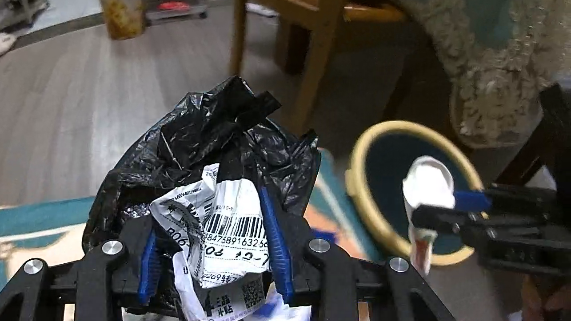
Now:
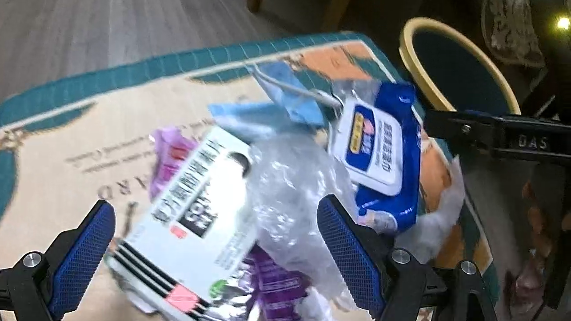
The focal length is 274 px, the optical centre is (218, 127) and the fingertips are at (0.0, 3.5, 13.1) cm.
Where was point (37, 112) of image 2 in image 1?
[25, 231]
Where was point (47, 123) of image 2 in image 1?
[33, 242]
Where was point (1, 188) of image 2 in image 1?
out of view
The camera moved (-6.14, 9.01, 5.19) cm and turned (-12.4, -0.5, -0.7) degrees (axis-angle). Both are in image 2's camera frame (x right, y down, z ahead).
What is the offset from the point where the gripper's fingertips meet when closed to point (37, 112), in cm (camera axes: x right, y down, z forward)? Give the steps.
Same point in image 1: (25, 231)
Lens distortion: too large to triangulate
Depth ~ 26.0 cm
Right of the camera ~ -20.3 cm
Down from the camera ~ -1.7 cm
From the fingertips = (right, down, depth) - fingertips = (-20.3, -1.7, 26.0) - (0.0, 3.5, 13.1) = (-20.3, -5.2, 12.9) cm
If I closed now, would that point be between the fingertips? no
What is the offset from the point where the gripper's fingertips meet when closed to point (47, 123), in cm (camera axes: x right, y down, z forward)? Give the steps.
Same point in image 1: (33, 242)
Lens distortion: too large to triangulate
Depth ~ 25.3 cm
Right of the camera ~ -18.2 cm
Down from the camera ~ -0.4 cm
From the fingertips = (right, down, depth) - fingertips = (-18.2, -0.4, 25.3) - (0.0, 3.5, 13.1) = (-18.2, -3.9, 12.2) cm
If I closed now, would that point be between the fingertips? no
